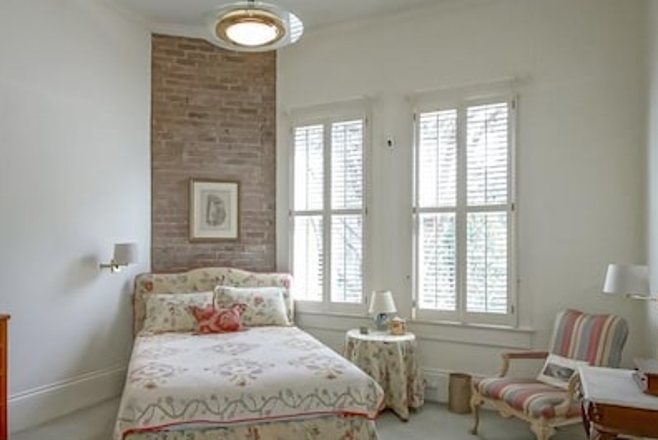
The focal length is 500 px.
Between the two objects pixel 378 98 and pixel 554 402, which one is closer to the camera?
pixel 554 402

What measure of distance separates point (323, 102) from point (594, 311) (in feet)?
9.71

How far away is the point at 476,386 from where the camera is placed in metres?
3.66

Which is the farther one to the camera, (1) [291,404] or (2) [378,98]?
(2) [378,98]

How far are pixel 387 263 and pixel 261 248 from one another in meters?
1.31

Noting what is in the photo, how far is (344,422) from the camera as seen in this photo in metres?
3.02

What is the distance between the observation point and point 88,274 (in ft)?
13.7

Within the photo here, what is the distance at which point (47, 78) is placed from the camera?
386 centimetres

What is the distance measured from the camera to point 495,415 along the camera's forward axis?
4.06m

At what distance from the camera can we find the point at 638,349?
12.4ft

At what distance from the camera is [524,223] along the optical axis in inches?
164

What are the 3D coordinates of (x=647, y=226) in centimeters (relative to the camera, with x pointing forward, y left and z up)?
(372, -227, -5)

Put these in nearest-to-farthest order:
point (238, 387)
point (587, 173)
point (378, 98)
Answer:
1. point (238, 387)
2. point (587, 173)
3. point (378, 98)

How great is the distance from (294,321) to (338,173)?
1.52 metres

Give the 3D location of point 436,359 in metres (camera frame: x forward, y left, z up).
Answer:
(4.42, -0.93, -1.22)

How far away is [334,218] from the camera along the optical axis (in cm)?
487

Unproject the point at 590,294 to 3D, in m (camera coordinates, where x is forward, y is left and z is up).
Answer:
(3.95, -1.99, -0.58)

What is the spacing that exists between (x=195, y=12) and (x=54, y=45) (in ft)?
4.23

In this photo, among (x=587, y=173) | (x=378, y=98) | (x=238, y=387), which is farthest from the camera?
(x=378, y=98)

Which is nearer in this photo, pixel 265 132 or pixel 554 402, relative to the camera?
pixel 554 402

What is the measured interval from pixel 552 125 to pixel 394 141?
129cm

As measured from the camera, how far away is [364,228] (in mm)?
4725

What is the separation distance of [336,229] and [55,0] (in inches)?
119
